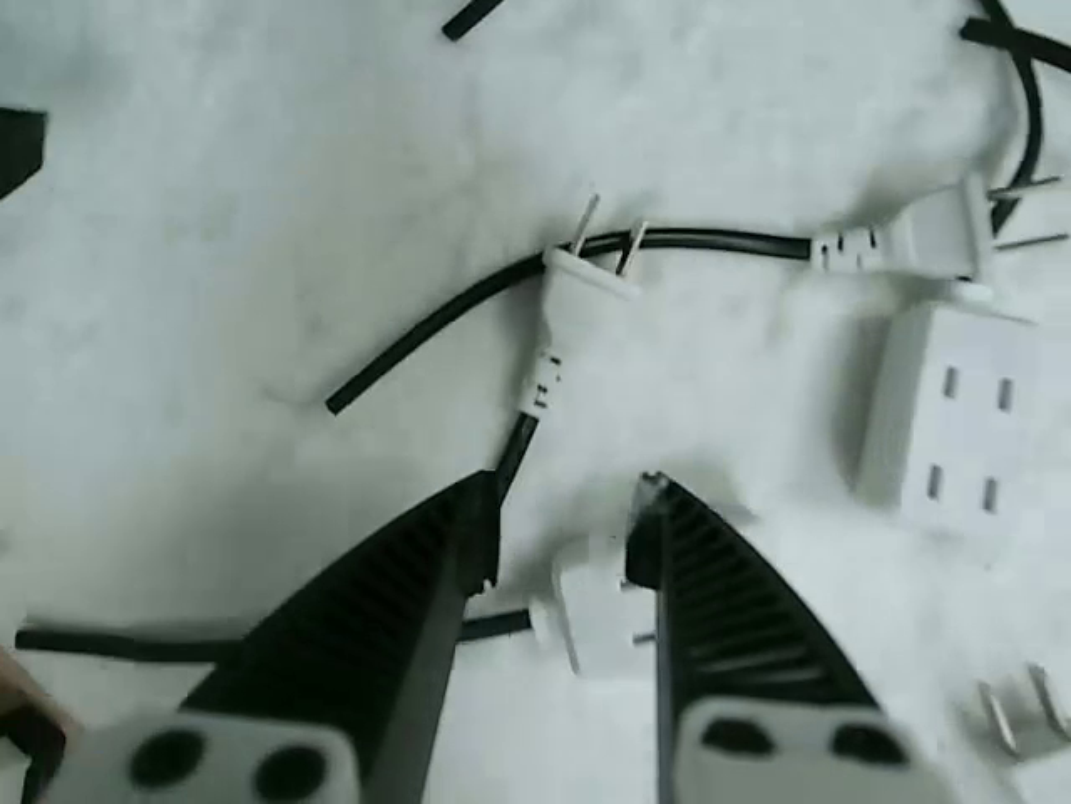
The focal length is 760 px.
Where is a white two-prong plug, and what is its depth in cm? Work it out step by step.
Position in the image: (586, 297)
Edge pixels: (544, 290), (608, 335)
Span in pixels = √((608 - 544)² + (335 - 290)²) = 78 px
True span ≈ 2.0 cm
Depth = focal length · true span / span in pixels = 760 · 2.0 / 78 = 19.5 cm
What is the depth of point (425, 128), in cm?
20.1
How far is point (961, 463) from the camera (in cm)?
17.1
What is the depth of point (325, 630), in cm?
9.6
